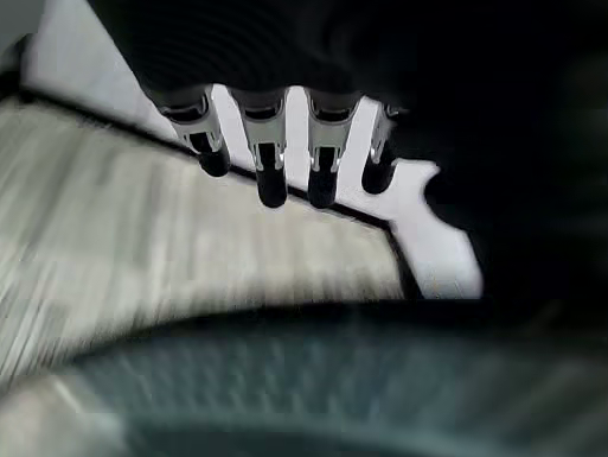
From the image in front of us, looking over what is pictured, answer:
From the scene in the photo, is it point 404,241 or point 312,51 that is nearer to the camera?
point 312,51

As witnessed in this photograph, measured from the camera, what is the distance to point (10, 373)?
0.416 meters

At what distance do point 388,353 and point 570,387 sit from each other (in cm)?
3.1

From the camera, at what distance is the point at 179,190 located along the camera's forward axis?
792 millimetres

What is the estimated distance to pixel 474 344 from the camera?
0.067m

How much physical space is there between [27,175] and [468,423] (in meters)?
0.732

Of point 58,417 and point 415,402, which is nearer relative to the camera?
point 415,402

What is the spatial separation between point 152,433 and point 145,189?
702 millimetres

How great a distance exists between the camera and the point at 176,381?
0.100m

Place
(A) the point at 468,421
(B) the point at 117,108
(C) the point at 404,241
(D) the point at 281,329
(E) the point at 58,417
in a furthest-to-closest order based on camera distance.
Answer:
1. (C) the point at 404,241
2. (B) the point at 117,108
3. (E) the point at 58,417
4. (D) the point at 281,329
5. (A) the point at 468,421

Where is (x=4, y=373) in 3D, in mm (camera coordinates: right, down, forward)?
(-341, 165, 413)

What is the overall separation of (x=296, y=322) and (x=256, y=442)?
1.25 inches

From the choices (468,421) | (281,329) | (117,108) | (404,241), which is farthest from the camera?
(404,241)

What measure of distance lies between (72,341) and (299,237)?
551 millimetres

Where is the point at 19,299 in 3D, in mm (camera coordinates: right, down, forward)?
(-367, 93, 477)

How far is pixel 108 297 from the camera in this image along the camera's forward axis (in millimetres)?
546

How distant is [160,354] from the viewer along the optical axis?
0.339 feet

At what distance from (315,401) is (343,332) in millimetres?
17

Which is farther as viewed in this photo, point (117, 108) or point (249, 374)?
point (117, 108)

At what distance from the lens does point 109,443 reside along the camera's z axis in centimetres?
11.6

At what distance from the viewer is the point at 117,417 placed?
0.368 ft

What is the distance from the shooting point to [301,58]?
7.9 cm

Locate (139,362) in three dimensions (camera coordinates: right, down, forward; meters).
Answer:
(-0.049, 0.040, 0.108)
